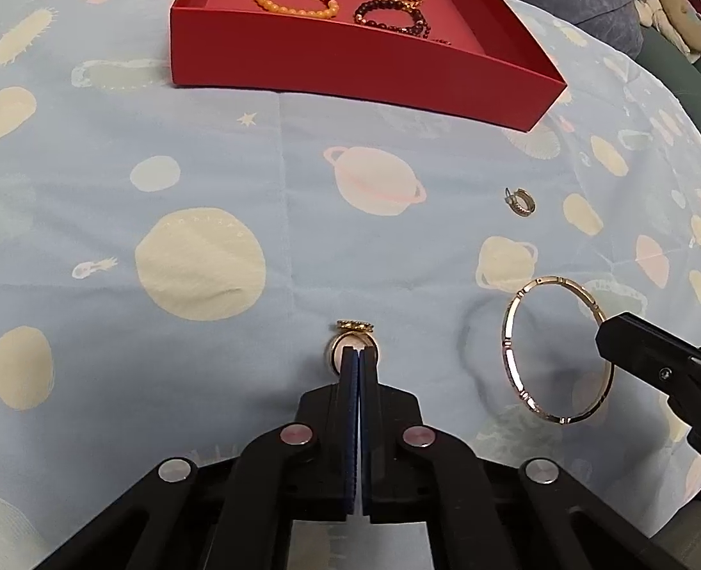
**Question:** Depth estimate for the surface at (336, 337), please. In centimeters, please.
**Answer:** 15.1 cm

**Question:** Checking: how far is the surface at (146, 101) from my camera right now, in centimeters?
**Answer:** 17.3 cm

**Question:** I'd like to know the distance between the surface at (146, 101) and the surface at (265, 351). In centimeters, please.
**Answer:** 14.7 cm

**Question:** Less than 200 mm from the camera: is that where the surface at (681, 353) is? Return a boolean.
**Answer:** True

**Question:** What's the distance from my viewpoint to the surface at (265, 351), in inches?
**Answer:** 5.6 in

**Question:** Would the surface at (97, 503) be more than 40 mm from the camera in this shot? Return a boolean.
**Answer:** True

